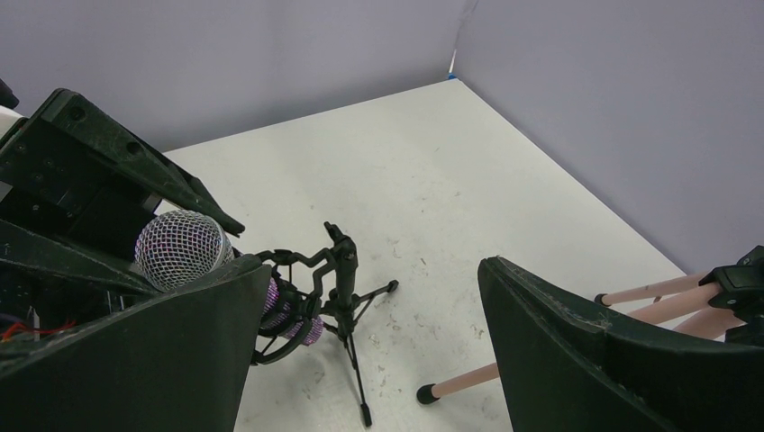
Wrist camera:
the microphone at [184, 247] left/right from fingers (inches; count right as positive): -4
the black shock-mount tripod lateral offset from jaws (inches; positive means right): -1
